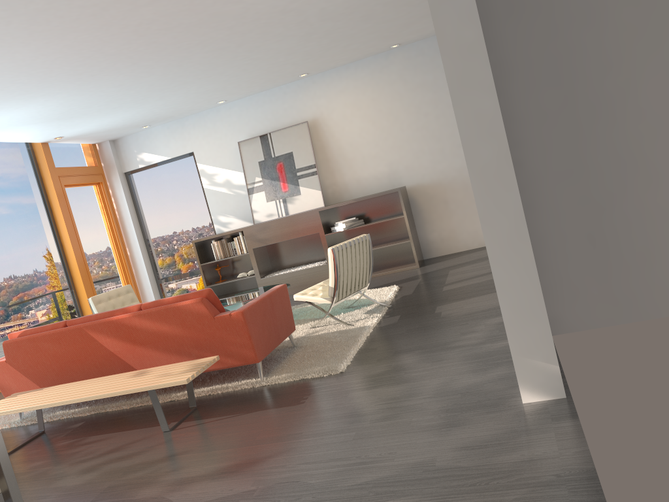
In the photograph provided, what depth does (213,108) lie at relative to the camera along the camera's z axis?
9.39 meters

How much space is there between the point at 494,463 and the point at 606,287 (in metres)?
1.83

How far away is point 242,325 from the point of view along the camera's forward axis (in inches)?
176

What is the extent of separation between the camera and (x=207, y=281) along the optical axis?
920 centimetres

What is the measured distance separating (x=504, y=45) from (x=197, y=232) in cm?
709

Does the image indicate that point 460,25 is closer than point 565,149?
Yes

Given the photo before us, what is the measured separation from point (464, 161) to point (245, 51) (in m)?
3.60

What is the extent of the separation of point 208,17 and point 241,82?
112 inches

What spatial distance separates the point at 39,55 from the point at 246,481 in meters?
4.18

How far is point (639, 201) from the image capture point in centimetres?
372

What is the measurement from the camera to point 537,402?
303cm

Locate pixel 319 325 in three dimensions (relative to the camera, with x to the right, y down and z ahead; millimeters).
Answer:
(-152, 823, 5973)

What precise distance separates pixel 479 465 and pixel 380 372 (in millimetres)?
1626

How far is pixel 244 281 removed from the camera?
9.55m

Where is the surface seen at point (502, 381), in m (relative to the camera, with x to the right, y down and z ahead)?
(0.99, 0.80, 3.43)

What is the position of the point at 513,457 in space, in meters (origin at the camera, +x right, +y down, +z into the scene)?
(0.79, 0.93, 2.56)

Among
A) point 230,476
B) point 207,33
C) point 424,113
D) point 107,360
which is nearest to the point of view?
point 230,476

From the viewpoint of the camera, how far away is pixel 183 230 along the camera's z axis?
9.95m

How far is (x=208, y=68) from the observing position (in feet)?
22.8

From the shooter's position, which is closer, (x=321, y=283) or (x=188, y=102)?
(x=321, y=283)

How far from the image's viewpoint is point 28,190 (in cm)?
847

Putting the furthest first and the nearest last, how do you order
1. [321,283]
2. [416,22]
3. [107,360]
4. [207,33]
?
[416,22] → [321,283] → [207,33] → [107,360]

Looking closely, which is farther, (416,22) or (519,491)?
(416,22)
